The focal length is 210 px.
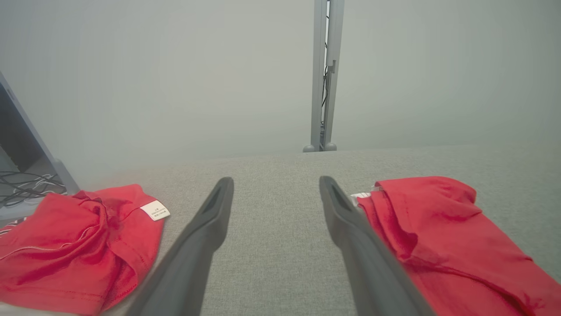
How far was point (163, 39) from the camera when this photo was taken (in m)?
0.56

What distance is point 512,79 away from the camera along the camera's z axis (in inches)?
23.95

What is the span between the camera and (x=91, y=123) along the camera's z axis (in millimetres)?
692

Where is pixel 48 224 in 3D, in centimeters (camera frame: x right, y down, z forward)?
(-26.7, 6.4, 23.3)

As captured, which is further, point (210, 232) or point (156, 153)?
point (156, 153)

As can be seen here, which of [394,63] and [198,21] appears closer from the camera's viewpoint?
[198,21]

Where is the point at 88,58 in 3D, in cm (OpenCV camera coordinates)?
(-54.8, -31.5, 58.3)

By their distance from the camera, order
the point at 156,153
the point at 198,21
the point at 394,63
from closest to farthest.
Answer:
the point at 198,21, the point at 394,63, the point at 156,153

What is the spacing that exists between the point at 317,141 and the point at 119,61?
2.094 ft

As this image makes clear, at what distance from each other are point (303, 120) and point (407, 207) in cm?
52.5

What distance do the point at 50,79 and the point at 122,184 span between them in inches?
21.47

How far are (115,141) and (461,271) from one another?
931 mm

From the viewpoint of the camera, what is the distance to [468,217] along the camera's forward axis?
0.751 feet

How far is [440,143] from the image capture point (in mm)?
736

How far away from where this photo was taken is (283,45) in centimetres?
57.4

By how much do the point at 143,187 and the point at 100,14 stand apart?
0.51 meters

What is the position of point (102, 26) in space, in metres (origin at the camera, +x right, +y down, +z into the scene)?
(-0.474, -0.377, 0.540)

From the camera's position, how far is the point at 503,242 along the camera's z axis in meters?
0.20

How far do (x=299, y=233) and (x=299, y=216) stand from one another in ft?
0.09

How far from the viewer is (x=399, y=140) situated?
73.7 centimetres

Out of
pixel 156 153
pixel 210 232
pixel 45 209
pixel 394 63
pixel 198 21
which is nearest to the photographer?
pixel 210 232

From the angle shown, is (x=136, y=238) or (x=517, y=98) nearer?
(x=136, y=238)

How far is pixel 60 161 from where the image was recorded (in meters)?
0.78
